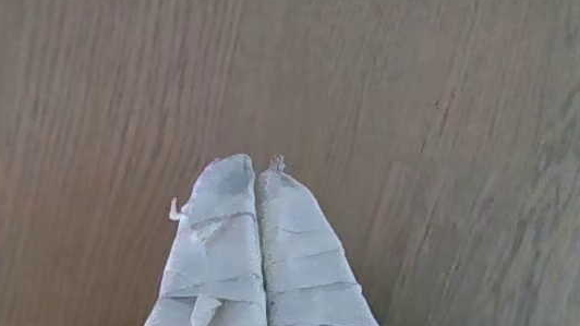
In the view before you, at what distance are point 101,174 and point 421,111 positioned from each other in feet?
0.75

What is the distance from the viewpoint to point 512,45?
0.53 m

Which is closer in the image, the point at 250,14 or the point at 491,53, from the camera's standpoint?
the point at 250,14

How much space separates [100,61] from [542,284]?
0.44 metres

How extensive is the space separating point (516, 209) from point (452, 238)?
2.30 inches

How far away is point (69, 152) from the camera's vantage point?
1.354 ft

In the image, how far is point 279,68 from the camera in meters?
0.45

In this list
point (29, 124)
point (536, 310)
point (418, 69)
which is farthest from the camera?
point (536, 310)

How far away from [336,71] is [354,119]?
0.04 meters

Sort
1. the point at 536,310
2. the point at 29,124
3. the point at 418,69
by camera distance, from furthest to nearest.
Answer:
the point at 536,310 → the point at 418,69 → the point at 29,124

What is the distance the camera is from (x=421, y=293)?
58.5cm

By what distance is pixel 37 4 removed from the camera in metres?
0.38

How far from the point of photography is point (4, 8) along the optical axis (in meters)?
0.37

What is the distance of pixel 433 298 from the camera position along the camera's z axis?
1.945ft

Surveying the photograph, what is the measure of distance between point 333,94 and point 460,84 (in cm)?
10.0

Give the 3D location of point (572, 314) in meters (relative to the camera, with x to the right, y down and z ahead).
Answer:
(0.252, 0.139, 0.676)

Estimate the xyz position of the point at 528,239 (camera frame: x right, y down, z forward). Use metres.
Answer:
(0.192, 0.064, 0.613)

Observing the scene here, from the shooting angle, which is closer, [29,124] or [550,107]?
[29,124]

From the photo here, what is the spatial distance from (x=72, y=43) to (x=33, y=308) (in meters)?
0.17

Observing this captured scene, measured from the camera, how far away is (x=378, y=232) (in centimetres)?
54.1

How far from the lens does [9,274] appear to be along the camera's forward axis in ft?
1.39

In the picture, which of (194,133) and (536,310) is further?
(536,310)

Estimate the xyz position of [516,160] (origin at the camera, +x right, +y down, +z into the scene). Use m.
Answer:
(0.169, 0.000, 0.571)
